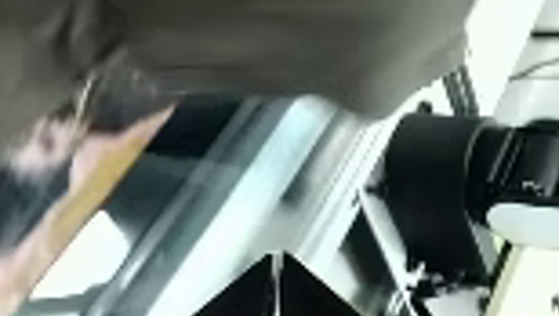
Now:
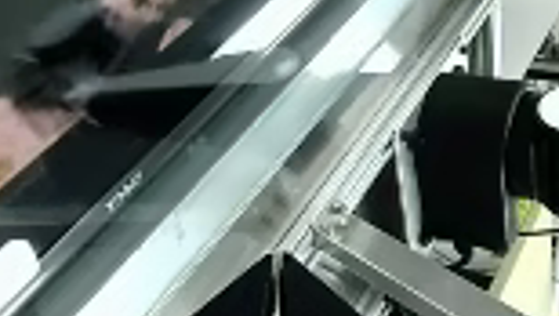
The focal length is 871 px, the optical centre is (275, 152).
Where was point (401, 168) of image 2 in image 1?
[371, 217]
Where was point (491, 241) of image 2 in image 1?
[471, 266]
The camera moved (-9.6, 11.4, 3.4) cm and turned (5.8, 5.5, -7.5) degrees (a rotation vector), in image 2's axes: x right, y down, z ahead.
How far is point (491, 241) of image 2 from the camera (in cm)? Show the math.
Same point in image 1: (471, 266)
Lens distortion: small
Without the rotation = (471, 266) rotated by (-5.8, -5.5, 7.5) degrees = (366, 374)
Shift in y = 374 - 241 = 133 px
Pixels from centre = 374 - 152 = 222 px
Depth = (focal length × move down - pixels from centre × move ahead) / shift = (871 × 11.4 - 222 × 3.4) / 133 = (9929.4 - 754.8) / 133 = 9174.6 / 133 = 69.0 cm
